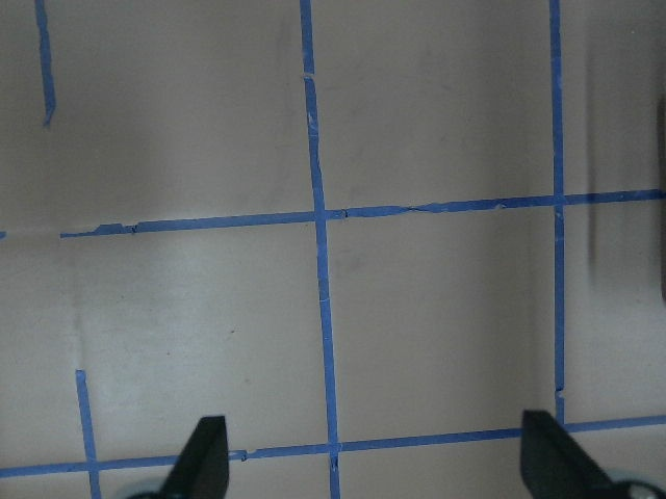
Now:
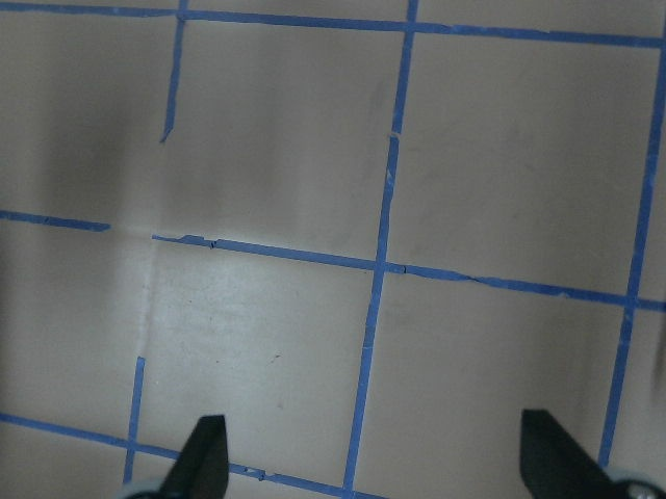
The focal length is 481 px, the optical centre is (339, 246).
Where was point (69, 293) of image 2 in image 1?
out of view
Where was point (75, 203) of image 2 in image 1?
out of view
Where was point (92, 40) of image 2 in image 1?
out of view
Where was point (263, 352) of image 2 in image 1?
[219, 331]
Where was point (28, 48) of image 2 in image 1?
out of view
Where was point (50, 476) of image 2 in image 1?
out of view
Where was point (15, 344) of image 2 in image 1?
out of view
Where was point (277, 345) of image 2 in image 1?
[231, 319]
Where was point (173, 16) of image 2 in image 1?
out of view
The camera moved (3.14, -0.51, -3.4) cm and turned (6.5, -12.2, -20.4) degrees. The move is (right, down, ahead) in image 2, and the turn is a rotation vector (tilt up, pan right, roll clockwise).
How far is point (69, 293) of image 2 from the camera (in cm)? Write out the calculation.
Match in image 1: out of view, so can't triangulate
Estimated depth ≈ 56.7 cm
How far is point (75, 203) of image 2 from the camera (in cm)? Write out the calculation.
Match in image 1: out of view, so can't triangulate
Estimated depth ≈ 56.4 cm
